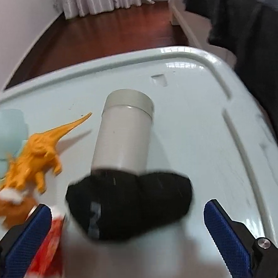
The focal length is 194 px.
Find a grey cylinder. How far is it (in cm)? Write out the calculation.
Position in the image: (123, 135)
Edge pixels: (99, 128), (151, 135)
Apparent size = √((151 − 99)² + (135 − 128)²) = 52 px
Physical size ≈ 4.5 cm
Depth = focal length × physical size / apparent size = 194 × 4.5 / 52 = 16.8 cm
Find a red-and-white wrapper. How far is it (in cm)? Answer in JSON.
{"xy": [46, 257], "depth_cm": 12.2}
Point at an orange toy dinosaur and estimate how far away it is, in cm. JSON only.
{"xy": [35, 157], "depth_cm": 18.2}
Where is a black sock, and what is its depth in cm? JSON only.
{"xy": [129, 207], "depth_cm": 12.3}
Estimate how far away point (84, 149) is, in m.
0.209
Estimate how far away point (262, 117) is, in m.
0.179
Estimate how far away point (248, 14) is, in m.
0.187
